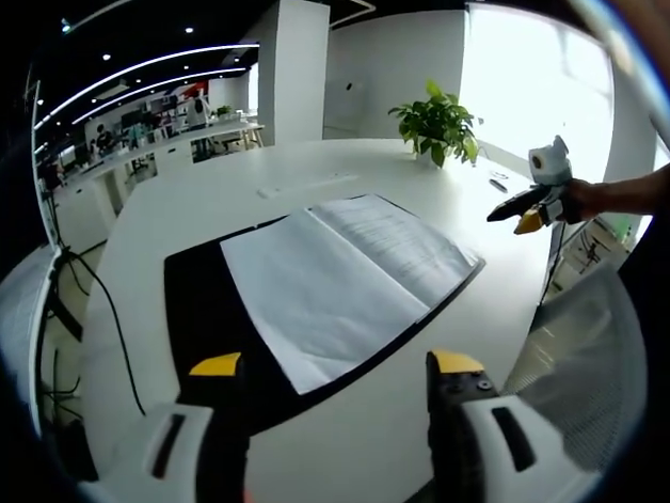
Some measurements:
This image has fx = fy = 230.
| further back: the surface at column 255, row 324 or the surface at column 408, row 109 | The surface at column 408, row 109 |
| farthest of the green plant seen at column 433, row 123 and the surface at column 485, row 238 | The green plant seen at column 433, row 123 |
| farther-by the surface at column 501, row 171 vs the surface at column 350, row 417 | 1000 mm |
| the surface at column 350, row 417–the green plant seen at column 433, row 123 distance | 942 mm |
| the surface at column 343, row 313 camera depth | 255 mm |
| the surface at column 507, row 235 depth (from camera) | 443 mm |
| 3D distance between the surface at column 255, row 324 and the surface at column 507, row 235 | 575 mm |
